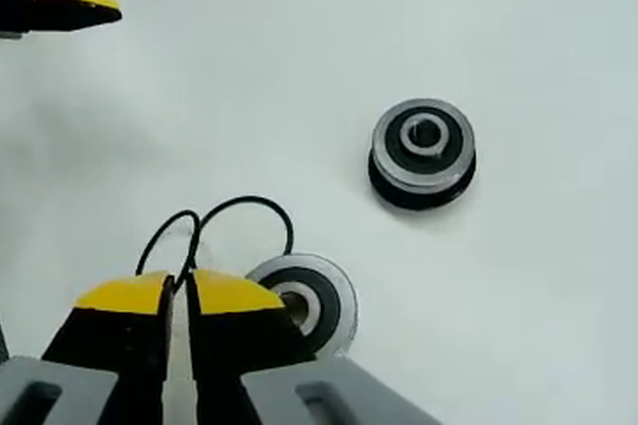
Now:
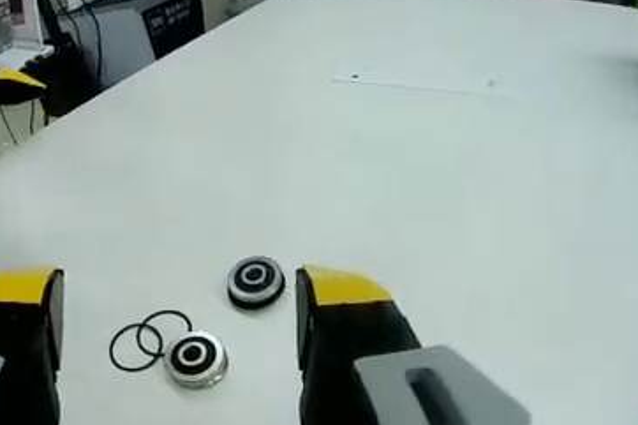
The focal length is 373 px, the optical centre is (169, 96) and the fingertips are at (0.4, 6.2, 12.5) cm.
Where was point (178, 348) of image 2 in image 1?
[269, 287]
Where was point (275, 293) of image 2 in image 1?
[466, 177]
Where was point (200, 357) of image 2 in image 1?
[307, 317]
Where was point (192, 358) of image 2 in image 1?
[295, 317]
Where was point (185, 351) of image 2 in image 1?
[282, 299]
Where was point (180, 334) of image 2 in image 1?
[272, 255]
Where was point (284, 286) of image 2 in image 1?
[477, 162]
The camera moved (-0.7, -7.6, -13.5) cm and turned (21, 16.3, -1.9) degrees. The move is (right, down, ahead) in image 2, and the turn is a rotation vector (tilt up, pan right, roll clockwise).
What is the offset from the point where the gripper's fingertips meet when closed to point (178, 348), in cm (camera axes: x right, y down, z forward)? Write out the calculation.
In image 1: (269, 287)
Lens distortion: too large to triangulate
Depth ≈ 21.1 cm
Right of the camera ≈ 0.6 cm
Down from the camera ≈ 17.0 cm
From the fingertips = (right, down, depth) - fingertips = (0.6, 17.0, 21.1) - (0.4, 6.2, 12.5) = (0.2, 10.8, 8.6) cm
Would the fingertips close on that exact spot? no
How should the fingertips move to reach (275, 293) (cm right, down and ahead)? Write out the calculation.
In image 1: (466, 177)
Lens distortion: too large to triangulate
Depth ≈ 23.6 cm
Right of the camera ≈ 7.7 cm
Down from the camera ≈ 14.3 cm
From the fingertips = (right, down, depth) - fingertips = (7.7, 14.3, 23.6) - (0.4, 6.2, 12.5) = (7.3, 8.1, 11.1) cm
Would the fingertips close on that exact spot? no
